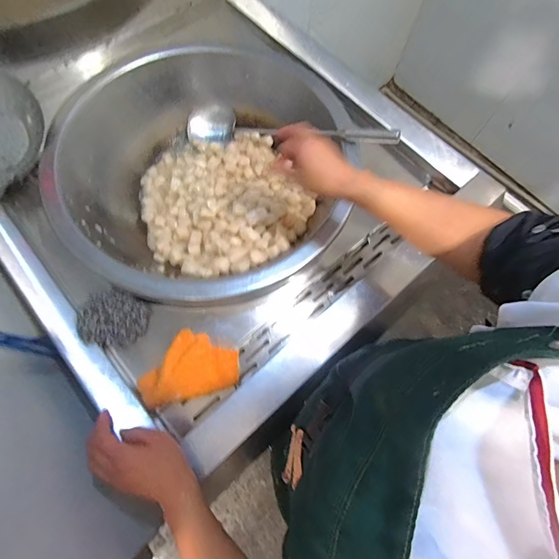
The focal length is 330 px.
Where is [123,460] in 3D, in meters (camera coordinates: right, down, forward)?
(-0.191, 0.221, 0.403)

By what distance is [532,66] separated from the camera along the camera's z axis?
1399 millimetres

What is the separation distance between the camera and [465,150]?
5.986ft

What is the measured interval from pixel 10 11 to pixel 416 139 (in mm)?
1024

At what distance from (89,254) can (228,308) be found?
0.812 ft

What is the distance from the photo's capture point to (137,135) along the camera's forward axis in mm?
731

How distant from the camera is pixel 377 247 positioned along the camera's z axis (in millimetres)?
640

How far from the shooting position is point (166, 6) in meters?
0.793

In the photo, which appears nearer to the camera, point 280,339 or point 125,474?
point 125,474

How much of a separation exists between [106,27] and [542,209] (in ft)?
6.492

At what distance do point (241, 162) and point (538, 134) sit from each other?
1586 millimetres

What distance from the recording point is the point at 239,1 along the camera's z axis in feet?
2.721

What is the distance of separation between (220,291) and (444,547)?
0.424m

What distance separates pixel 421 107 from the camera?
1891 millimetres

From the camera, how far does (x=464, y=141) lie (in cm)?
181.0

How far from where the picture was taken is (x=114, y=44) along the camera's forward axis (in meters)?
0.753

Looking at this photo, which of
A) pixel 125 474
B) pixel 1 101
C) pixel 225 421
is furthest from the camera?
pixel 1 101

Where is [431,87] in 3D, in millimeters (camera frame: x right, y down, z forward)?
(817, -1035, 1773)

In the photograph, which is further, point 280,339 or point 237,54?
point 237,54

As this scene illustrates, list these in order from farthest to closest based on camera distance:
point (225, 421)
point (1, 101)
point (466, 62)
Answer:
point (466, 62), point (1, 101), point (225, 421)

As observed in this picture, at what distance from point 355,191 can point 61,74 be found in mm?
739

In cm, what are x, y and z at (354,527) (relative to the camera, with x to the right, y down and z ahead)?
(4.3, 14.2, 18.9)

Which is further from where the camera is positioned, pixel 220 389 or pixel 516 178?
pixel 516 178
